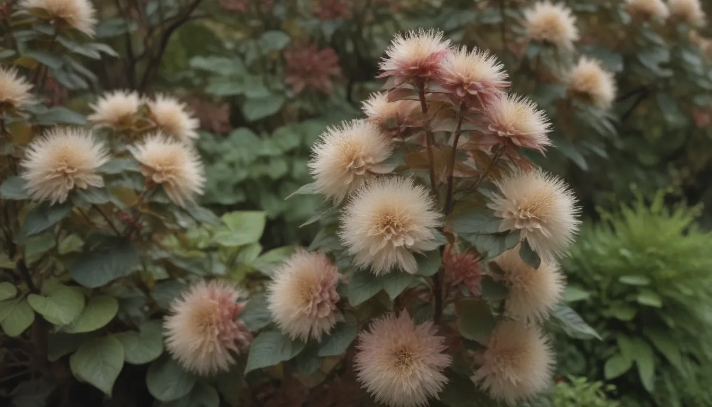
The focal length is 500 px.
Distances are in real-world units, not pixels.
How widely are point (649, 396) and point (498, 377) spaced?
26.9 inches

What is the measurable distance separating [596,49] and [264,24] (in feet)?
3.20

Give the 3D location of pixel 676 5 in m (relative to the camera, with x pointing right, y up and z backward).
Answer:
(0.93, 0.58, -1.47)

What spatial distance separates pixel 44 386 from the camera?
87 cm

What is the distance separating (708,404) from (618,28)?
102 cm

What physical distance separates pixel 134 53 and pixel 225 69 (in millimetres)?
308

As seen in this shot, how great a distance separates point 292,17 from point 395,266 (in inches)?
47.0

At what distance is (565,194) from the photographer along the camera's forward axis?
24.2 inches

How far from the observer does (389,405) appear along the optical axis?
2.19 ft

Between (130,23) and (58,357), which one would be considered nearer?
(58,357)

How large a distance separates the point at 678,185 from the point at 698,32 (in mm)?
593

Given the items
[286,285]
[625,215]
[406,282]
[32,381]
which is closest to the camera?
[406,282]

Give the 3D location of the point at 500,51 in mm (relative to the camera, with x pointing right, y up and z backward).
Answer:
(374, 395, -1309)

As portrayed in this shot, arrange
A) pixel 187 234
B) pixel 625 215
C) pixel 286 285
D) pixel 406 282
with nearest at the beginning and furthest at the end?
pixel 406 282, pixel 286 285, pixel 187 234, pixel 625 215

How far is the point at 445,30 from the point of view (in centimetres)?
133

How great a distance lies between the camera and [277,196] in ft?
4.47

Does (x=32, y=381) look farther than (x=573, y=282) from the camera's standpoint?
No

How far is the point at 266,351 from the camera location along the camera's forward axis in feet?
2.33

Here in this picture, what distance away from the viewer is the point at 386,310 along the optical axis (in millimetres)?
701

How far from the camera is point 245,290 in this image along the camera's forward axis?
94 cm

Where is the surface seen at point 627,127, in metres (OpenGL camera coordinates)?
(0.94, 0.26, -1.75)

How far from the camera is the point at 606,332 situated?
1.16m

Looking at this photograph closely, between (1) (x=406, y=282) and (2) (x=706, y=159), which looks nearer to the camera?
(1) (x=406, y=282)
